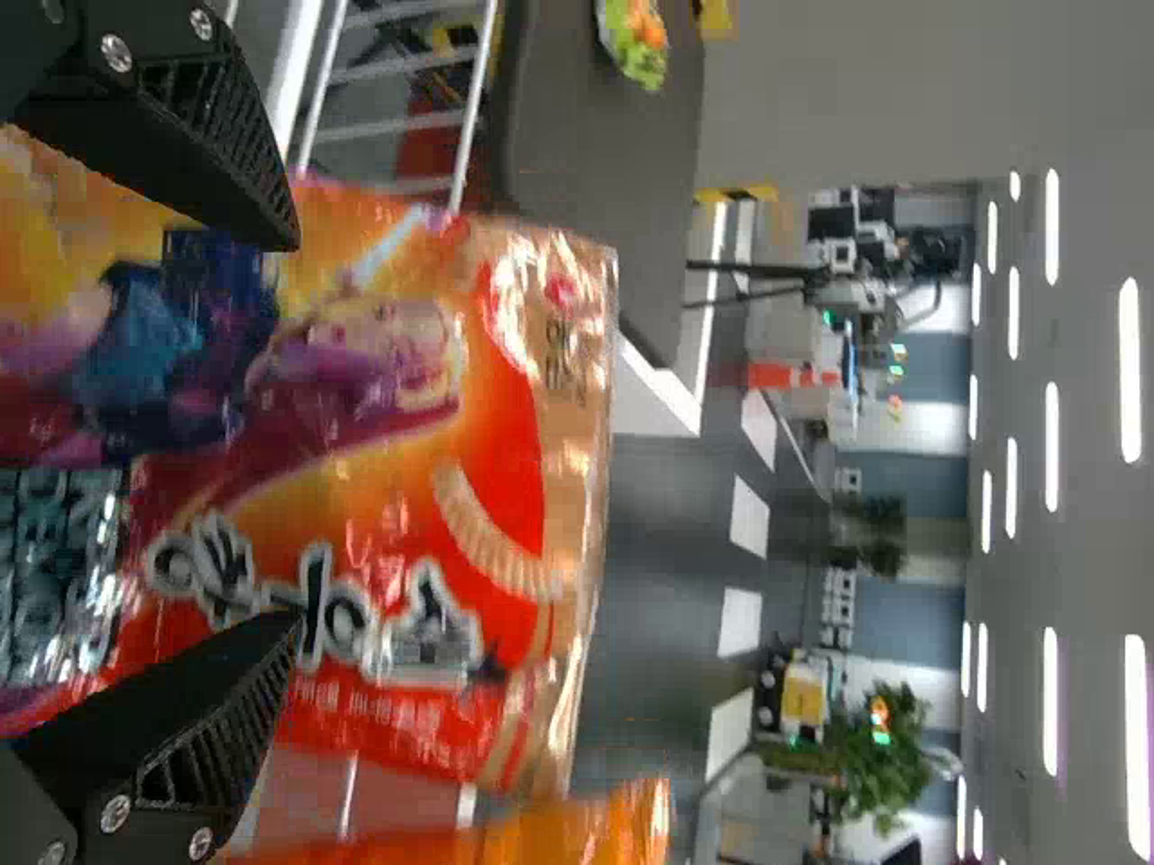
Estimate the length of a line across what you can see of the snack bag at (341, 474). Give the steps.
Actual size ~ 14.6 cm
Edge pixels: (12, 424), (602, 515)
Apparent size = sqrt((602 - 12)**2 + (515 - 424)**2) = 597 px
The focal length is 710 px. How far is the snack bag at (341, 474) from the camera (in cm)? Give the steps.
Depth = focal length * actual size / apparent size = 710 * 14.6 / 597 = 17.4 cm
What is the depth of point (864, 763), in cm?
649.3
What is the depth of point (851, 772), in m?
6.380
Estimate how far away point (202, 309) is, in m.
0.180
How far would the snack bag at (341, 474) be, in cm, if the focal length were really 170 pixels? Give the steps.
Depth = focal length * actual size / apparent size = 170 * 14.6 / 597 = 4.2 cm
